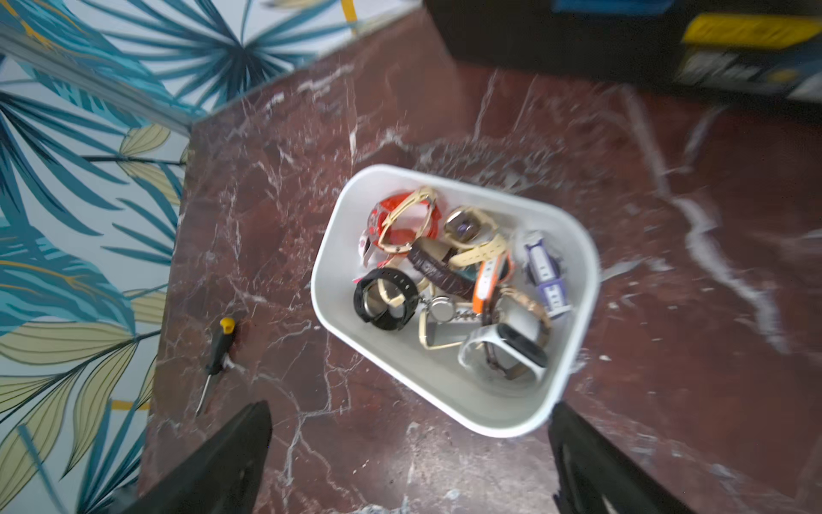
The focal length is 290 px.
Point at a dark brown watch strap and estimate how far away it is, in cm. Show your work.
Position in the image: (429, 254)
Opposite edges: (414, 242), (472, 291)
Size in pixels = √((472 − 414)² + (291 − 242)²) = 76 px
Physical size ≈ 6.8 cm
Depth = focal length × physical size ÷ size in pixels = 290 × 6.8 ÷ 76 = 25.9 cm
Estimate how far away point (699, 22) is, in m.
0.174
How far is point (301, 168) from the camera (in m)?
0.450
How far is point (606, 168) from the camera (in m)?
0.254
